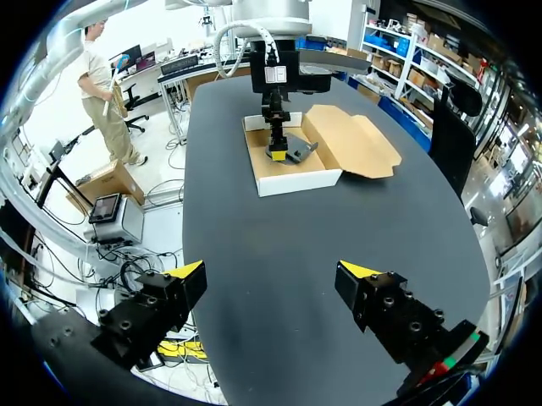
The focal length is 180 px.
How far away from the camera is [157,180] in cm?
128.9

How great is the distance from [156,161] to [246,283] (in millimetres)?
1722

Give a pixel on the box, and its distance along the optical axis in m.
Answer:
[292, 179], 0.275 m

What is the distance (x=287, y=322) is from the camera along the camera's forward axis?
18.5 centimetres

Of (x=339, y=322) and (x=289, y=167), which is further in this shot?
(x=289, y=167)

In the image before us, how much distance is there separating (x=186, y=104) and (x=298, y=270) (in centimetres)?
265.1

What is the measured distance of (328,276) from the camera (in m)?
0.219

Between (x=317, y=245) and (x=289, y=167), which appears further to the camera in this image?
(x=289, y=167)

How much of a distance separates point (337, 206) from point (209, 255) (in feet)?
0.698

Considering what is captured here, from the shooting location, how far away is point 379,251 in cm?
23.7

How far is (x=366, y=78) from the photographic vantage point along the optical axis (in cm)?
224.5

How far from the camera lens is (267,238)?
0.814 feet

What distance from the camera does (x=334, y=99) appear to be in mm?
539

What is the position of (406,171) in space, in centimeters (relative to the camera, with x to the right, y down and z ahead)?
(33.3, -8.0, 34.6)

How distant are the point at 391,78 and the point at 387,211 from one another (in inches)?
134.18

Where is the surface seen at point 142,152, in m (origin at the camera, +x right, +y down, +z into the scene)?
(-1.437, -0.560, 1.525)

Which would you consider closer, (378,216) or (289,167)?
(378,216)

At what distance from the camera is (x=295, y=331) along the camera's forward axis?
0.178m
